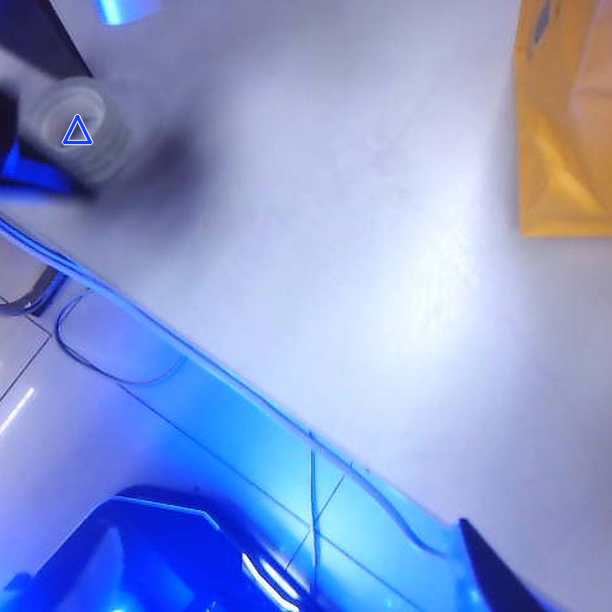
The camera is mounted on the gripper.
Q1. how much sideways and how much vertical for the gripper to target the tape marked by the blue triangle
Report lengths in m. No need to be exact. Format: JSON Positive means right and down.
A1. {"right_m": -0.12, "down_m": -0.01}

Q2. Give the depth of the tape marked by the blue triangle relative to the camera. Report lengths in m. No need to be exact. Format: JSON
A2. {"value_m": 0.27}

